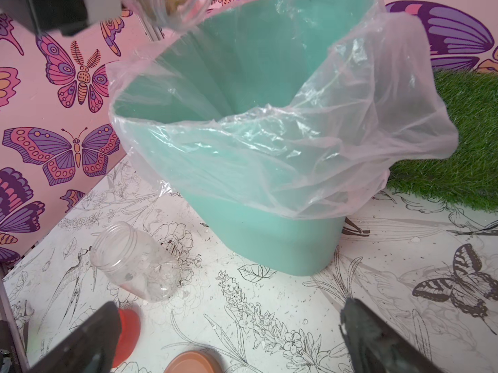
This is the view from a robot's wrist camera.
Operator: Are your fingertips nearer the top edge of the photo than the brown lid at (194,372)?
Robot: Yes.
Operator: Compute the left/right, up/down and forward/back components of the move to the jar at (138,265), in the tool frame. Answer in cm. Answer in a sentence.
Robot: In the end effector's own frame, reaching the jar at (138,265) takes a move of 12 cm to the left, 14 cm down and 16 cm forward.
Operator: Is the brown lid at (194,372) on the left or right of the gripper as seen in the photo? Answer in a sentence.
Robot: Relative to the end effector, the brown lid at (194,372) falls on the left.
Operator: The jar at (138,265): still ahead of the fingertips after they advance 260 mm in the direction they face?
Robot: no
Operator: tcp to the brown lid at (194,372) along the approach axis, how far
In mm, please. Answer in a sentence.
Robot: The forward distance from the fingertips along the tool axis to the brown lid at (194,372) is 90 mm.
